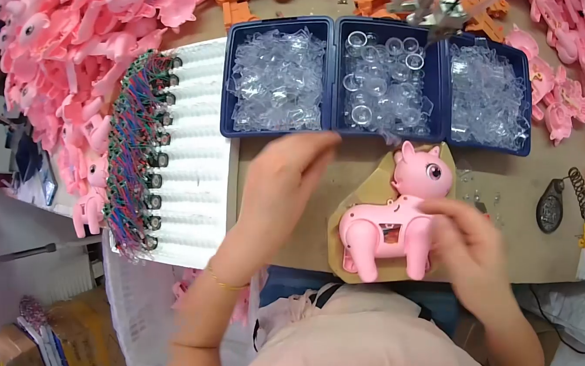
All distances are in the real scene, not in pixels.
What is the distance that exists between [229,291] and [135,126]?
30.0 cm

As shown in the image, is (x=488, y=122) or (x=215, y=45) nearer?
(x=488, y=122)

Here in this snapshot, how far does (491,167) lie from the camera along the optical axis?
0.33 m

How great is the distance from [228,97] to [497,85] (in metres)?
0.37

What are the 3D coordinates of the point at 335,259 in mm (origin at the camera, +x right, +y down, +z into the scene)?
(52, 94, 318)

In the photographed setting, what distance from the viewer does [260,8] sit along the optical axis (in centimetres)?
40.0

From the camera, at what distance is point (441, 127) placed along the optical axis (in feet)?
0.95

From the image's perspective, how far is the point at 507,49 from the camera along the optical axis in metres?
0.26

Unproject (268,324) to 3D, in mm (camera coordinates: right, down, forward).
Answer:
(-50, 250, 432)

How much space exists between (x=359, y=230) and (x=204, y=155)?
0.26 meters

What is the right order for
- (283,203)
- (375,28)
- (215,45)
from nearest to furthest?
(283,203), (375,28), (215,45)

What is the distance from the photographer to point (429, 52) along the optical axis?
30.1 centimetres

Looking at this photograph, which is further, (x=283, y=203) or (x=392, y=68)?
(x=392, y=68)

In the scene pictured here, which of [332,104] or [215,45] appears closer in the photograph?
[332,104]

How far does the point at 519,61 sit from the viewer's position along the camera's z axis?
0.26m

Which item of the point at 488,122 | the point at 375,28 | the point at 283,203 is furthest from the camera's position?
the point at 375,28

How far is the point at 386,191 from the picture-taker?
30.8 cm

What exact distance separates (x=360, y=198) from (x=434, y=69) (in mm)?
201

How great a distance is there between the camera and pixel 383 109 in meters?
0.32

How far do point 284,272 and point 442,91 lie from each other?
388 millimetres

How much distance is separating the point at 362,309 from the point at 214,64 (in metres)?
0.44

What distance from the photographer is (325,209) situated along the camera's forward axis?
36.3cm

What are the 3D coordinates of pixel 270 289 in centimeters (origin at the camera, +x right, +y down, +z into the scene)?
(-4.5, 19.3, 46.4)
